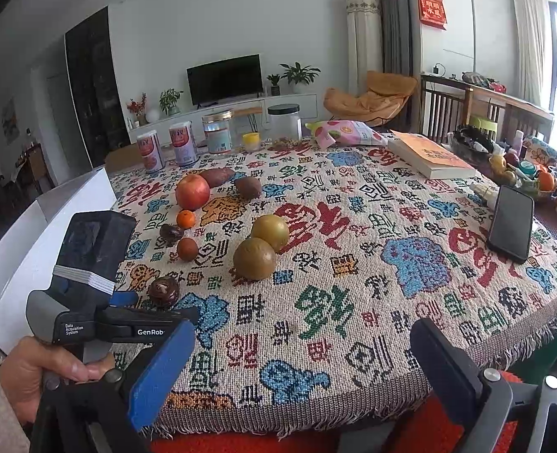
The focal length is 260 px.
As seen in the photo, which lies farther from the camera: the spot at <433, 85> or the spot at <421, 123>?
the spot at <421, 123>
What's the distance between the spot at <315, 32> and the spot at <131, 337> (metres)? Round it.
around 3.2 meters
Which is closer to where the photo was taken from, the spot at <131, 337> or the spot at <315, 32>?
the spot at <131, 337>
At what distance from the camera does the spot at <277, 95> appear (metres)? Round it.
around 2.7 meters
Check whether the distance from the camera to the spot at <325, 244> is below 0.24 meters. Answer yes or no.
no
